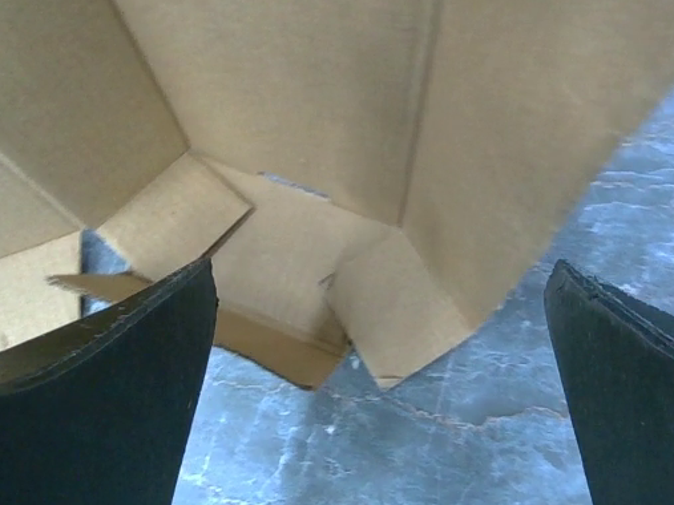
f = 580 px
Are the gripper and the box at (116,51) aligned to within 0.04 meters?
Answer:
no
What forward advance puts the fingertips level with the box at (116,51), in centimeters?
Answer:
About 6.7 centimeters, forward only.
